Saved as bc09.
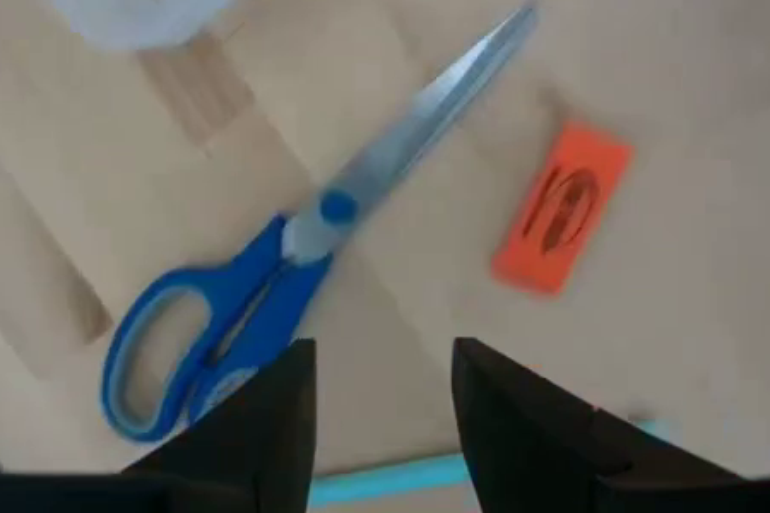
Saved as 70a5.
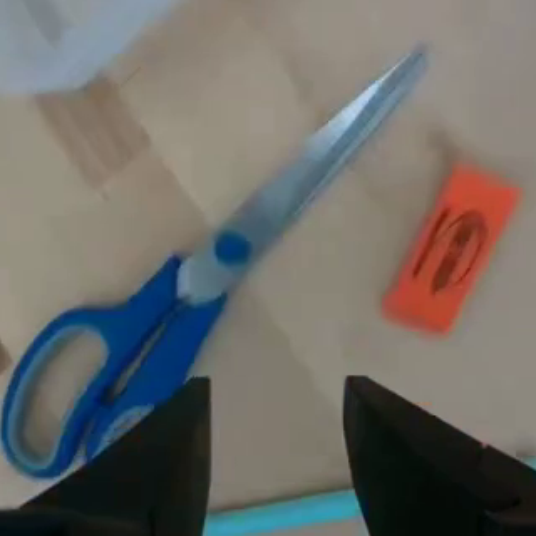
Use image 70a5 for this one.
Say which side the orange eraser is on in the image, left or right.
Right.
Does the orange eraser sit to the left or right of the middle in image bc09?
Right.
